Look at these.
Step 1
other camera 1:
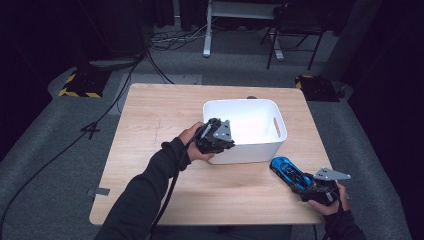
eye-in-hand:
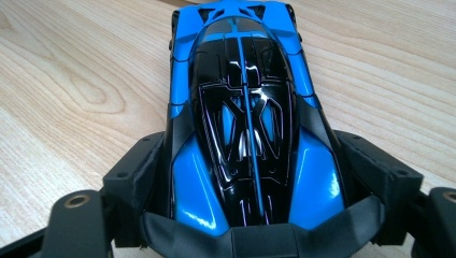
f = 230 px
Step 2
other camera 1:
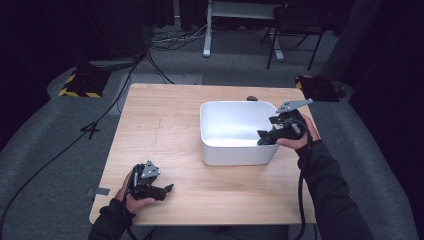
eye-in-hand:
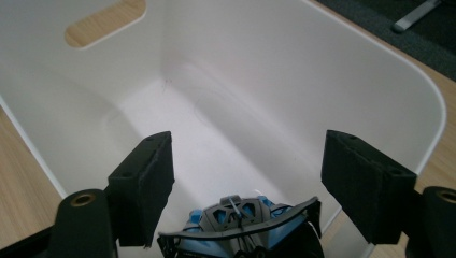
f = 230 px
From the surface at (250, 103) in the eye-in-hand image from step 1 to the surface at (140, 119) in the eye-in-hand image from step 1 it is 0.069 metres.
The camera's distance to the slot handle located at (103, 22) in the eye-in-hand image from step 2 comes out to 0.366 metres.
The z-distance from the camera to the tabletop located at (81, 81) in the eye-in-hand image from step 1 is 0.135 metres.
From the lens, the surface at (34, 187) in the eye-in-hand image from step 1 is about 0.104 metres away.
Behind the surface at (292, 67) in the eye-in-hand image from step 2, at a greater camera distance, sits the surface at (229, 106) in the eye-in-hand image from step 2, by 0.083 metres.
